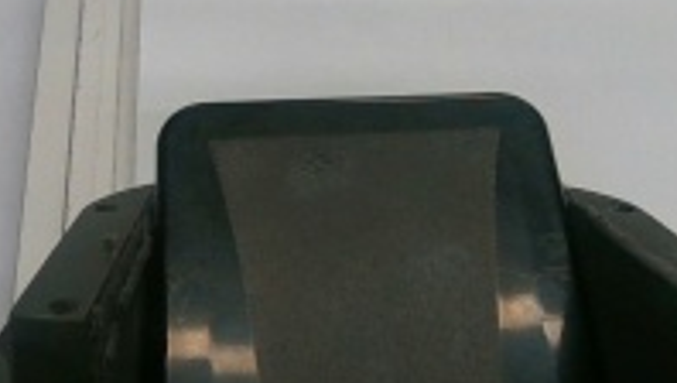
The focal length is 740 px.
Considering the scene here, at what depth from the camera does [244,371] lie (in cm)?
7.9

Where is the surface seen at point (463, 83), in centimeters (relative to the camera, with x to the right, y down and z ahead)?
(2.3, -2.0, 14.3)

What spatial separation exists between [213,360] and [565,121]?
0.091m

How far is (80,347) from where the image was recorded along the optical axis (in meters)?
0.066

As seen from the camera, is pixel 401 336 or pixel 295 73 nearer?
pixel 401 336

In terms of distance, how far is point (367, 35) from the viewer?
145mm

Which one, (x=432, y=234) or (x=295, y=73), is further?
(x=295, y=73)

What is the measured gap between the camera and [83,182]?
0.378 feet

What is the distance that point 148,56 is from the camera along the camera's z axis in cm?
13.7

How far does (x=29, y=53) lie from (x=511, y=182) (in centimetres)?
9.7

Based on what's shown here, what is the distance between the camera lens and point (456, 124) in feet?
0.324

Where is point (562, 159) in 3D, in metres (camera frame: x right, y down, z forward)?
(0.041, -0.006, 0.140)

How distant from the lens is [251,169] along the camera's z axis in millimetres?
93

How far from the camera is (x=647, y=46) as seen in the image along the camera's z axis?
153mm

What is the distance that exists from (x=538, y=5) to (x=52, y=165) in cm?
9.9

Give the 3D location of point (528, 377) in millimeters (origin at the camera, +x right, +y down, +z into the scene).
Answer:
(21, 20, 82)

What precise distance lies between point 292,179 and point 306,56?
55mm

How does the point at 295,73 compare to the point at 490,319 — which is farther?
the point at 295,73

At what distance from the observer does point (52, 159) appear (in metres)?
0.118

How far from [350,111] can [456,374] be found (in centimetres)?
3.7
